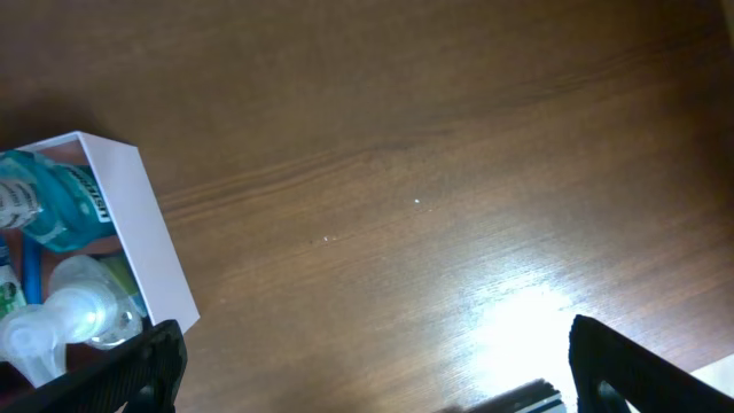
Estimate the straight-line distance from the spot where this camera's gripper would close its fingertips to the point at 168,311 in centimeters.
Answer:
29.6

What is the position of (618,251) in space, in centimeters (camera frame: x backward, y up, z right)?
(-44.5, -5.6, 30.7)

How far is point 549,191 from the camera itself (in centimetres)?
43.4

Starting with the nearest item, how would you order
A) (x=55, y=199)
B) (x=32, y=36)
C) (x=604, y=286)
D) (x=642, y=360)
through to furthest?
(x=642, y=360) < (x=55, y=199) < (x=32, y=36) < (x=604, y=286)

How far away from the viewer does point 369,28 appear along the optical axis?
40.6cm

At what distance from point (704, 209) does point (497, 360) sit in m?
0.321

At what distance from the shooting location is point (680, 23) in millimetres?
449

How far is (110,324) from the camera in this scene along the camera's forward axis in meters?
0.273

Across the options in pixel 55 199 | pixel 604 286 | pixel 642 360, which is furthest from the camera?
pixel 604 286

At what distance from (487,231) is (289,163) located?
0.772ft

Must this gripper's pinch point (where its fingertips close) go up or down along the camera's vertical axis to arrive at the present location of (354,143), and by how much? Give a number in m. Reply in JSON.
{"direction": "up", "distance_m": 0.101}

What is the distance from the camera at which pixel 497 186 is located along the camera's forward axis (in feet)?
1.399

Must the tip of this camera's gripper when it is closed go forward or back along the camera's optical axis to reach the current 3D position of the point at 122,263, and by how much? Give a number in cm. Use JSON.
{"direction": "forward", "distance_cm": 20.9}

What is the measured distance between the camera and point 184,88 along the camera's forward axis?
0.386 metres

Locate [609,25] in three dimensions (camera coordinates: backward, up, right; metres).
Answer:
(-0.439, 0.214, 0.293)

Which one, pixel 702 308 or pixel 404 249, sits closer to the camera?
pixel 404 249

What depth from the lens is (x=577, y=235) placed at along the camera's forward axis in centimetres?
43.8

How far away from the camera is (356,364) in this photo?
0.412m

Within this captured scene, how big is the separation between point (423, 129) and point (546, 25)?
0.192m

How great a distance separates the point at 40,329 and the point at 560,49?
0.540 meters

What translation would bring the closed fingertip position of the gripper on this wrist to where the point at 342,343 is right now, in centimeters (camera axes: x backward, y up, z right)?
(-31.5, -11.8, -2.3)

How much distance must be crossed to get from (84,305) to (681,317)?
2.048 feet

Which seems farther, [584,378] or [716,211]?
[716,211]

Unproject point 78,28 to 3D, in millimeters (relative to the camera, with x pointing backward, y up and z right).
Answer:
(-374, 179, -289)

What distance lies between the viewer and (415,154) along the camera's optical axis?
1.360 feet

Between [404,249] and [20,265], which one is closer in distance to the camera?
[20,265]

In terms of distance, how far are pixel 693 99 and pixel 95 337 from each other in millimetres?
666
